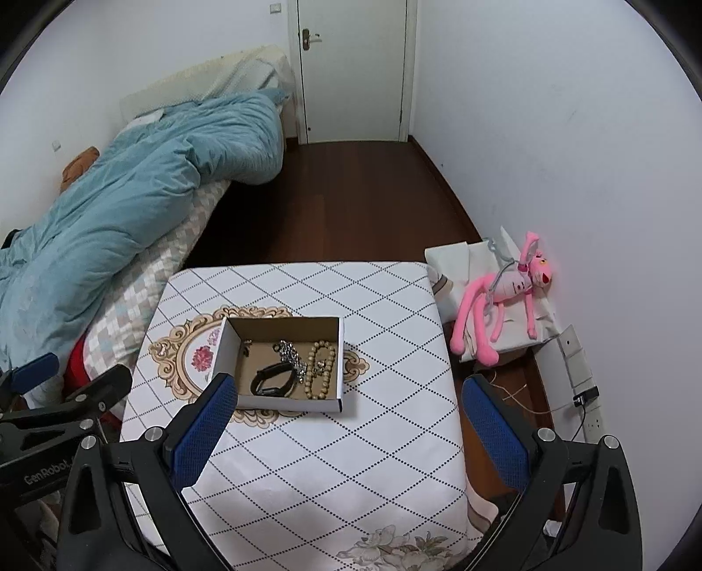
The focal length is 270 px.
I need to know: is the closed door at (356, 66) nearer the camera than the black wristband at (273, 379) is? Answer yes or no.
no
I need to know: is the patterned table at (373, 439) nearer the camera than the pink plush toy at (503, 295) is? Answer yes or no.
yes
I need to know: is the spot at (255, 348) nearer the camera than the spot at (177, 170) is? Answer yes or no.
yes
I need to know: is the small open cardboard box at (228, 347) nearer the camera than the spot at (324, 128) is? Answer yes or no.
yes
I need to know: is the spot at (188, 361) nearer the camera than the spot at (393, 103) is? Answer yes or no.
yes
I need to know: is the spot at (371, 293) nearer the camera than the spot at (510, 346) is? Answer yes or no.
yes
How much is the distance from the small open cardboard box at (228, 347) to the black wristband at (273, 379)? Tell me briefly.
Just about 8.5 centimeters.
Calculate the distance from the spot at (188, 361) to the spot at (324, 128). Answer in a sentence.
My estimate is 216.9 centimeters.
